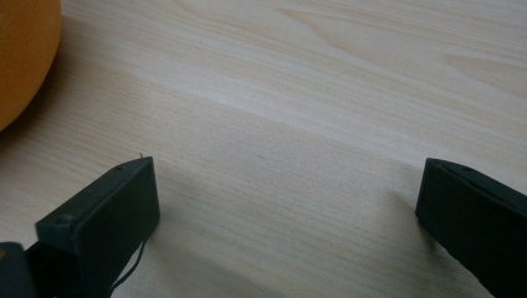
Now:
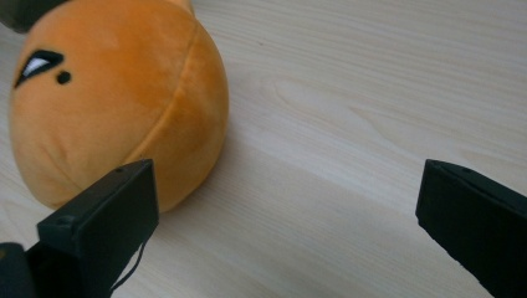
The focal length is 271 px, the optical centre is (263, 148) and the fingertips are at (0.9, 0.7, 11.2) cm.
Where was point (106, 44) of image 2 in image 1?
out of view
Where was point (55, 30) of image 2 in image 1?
out of view
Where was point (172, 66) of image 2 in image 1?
out of view
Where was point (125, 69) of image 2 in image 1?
out of view
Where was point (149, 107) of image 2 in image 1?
out of view
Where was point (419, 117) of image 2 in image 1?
[381, 16]
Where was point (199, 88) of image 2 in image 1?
out of view
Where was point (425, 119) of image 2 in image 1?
[390, 19]
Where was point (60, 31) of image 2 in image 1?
out of view
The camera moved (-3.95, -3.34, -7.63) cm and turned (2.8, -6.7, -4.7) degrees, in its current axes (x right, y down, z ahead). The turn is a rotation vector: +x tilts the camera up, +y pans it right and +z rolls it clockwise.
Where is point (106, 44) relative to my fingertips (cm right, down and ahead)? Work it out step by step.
In image 1: out of view, so can't triangulate
Estimated depth ≈ 12.2 cm
Right of the camera = (x - centre x) · depth / focal length = (106 - 263) · 12.2 / 271 = -7.1 cm
Down from the camera = (y - centre y) · depth / focal length = (44 - 148) · 12.2 / 271 = -4.7 cm
From the fingertips = (right, down, depth) - fingertips = (-7.1, -4.7, 12.2) - (0.9, 0.7, 11.2) = (-8.0, -5.4, 1.0) cm
Between the fingers? no
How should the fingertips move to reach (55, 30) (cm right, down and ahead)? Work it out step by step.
In image 1: out of view, so can't triangulate
Estimated depth ≈ 12.2 cm
Right of the camera = (x - centre x) · depth / focal length = (55 - 263) · 12.2 / 271 = -9.4 cm
Down from the camera = (y - centre y) · depth / focal length = (30 - 148) · 12.2 / 271 = -5.3 cm
From the fingertips = (right, down, depth) - fingertips = (-9.4, -5.3, 12.2) - (0.9, 0.7, 11.2) = (-10.3, -6.0, 1.0) cm
Between the fingers? no
